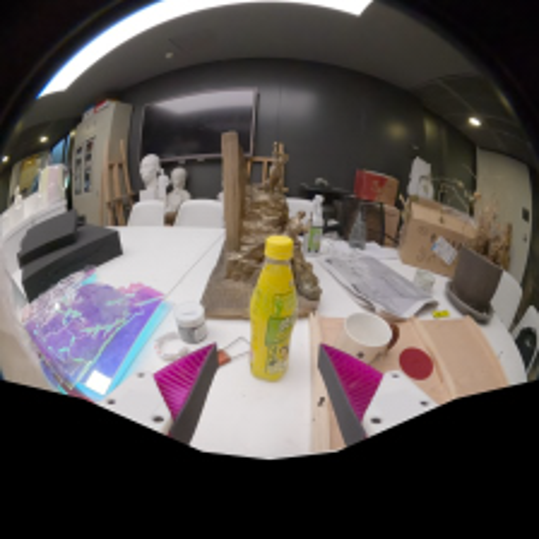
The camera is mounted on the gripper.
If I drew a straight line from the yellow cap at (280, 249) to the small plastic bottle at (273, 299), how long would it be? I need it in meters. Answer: About 0.059 meters
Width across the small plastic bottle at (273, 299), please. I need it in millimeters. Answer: About 52 millimeters
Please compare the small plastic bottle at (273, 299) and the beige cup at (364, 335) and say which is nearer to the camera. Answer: The small plastic bottle
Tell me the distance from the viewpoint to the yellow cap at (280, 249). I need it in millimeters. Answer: About 222 millimeters
